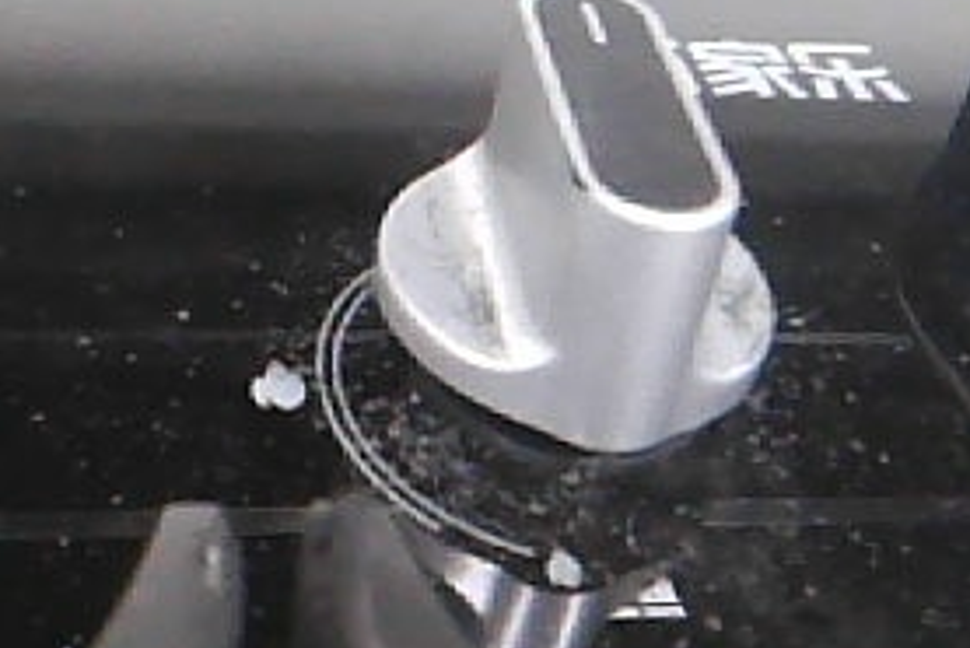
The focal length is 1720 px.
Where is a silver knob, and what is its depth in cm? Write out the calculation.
Location: (569, 278)
Edge pixels: (498, 411), (695, 93)
Span in the image = sqrt((695 - 498)**2 + (411 - 93)**2) = 374 px
Real span ~ 3.7 cm
Distance = focal length * real span / span in the image = 1720 * 3.7 / 374 = 17.0 cm
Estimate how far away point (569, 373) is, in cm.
16.6
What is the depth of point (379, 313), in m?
0.201
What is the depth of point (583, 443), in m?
0.167
